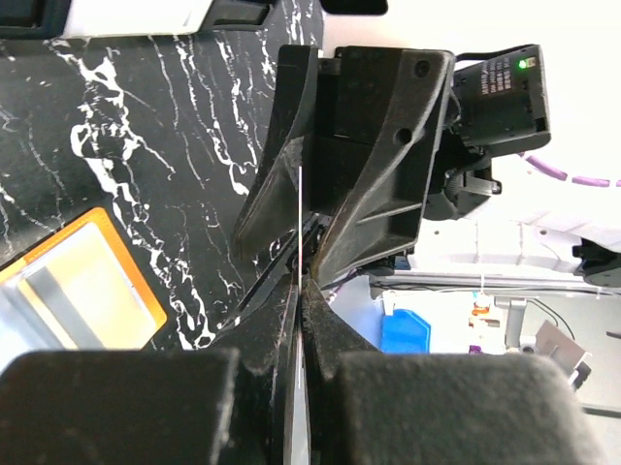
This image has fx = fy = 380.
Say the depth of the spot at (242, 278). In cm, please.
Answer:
Around 40.9 centimetres.
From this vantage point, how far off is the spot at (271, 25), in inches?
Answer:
18.7 inches.
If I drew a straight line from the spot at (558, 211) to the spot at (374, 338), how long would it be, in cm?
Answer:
It comes to 63.2 centimetres.
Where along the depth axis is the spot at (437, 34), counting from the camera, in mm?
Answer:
Close to 628 millimetres.
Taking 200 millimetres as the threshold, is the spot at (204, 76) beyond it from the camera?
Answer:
yes
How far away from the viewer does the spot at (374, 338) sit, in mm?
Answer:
Depth: 921 millimetres.
